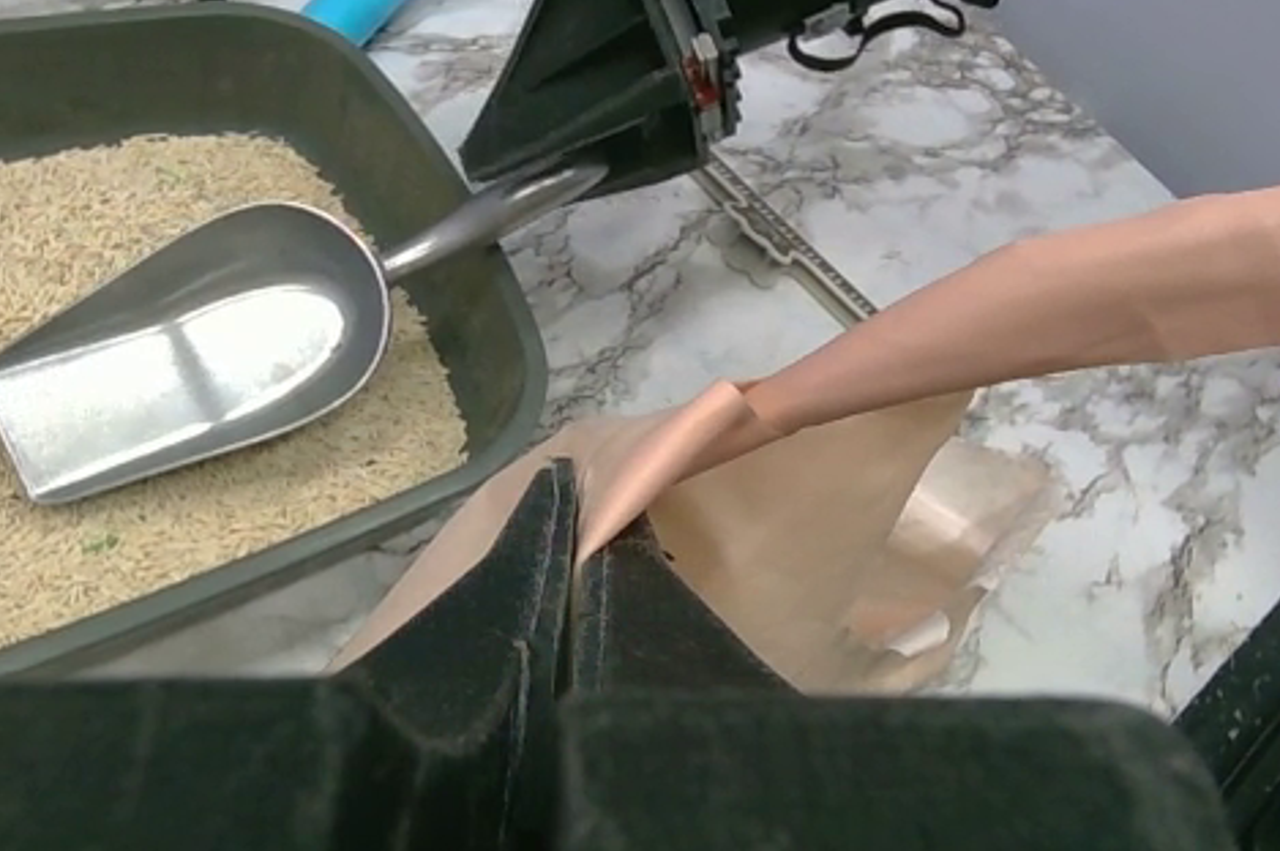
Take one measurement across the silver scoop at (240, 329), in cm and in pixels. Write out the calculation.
Physical size: about 22.4 cm
Opposite edges: (4, 440), (595, 164)
Apparent size = sqrt((595 - 4)^2 + (440 - 164)^2) = 652 px
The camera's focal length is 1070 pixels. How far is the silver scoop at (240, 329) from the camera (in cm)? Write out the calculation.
Depth = focal length * physical size / apparent size = 1070 * 22.4 / 652 = 36.8 cm
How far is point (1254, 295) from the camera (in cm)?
10.6
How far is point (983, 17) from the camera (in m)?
0.768
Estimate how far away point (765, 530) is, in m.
0.157
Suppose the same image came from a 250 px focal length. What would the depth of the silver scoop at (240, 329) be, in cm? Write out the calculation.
Depth = focal length * physical size / apparent size = 250 * 22.4 / 652 = 8.6 cm
